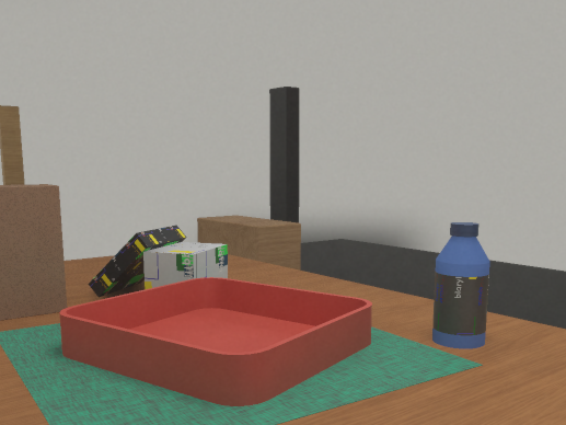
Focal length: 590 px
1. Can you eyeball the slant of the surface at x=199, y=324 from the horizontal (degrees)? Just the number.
0
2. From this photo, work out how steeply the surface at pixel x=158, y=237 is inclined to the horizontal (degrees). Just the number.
48
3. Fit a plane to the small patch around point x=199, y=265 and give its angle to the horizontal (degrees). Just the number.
90
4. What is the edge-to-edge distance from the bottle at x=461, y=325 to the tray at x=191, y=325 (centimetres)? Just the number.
7
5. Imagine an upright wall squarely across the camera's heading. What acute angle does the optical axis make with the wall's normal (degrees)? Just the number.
5
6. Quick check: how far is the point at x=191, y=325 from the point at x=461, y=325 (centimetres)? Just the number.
32
